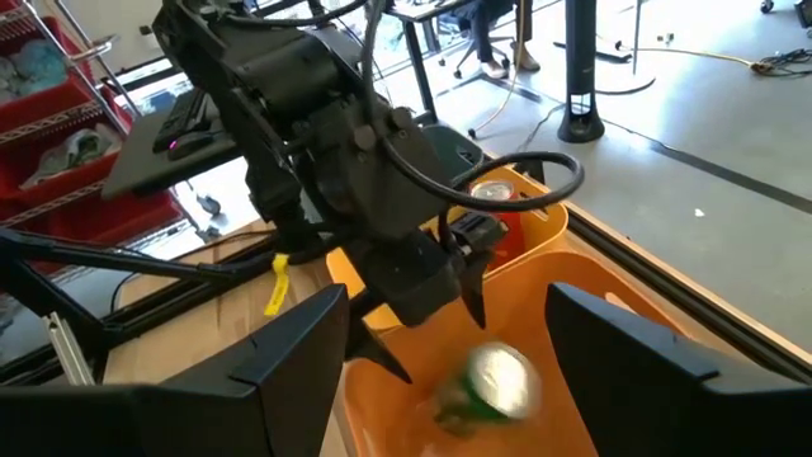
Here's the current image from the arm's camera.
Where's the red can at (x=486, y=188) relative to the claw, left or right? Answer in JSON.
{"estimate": "right"}
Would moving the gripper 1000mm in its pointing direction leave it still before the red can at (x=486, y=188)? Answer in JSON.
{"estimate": false}
